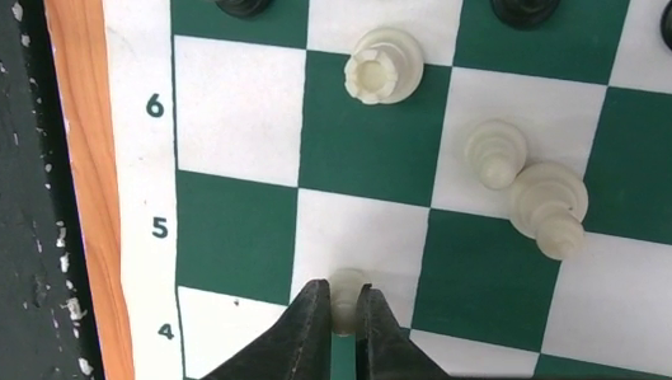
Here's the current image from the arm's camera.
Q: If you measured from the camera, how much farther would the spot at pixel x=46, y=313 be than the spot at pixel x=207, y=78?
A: 4.3 centimetres
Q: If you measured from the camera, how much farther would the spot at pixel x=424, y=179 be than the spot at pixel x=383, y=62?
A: 3.3 centimetres
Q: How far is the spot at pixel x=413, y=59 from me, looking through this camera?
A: 13.1 centimetres
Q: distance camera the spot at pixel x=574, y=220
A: 12.6 centimetres
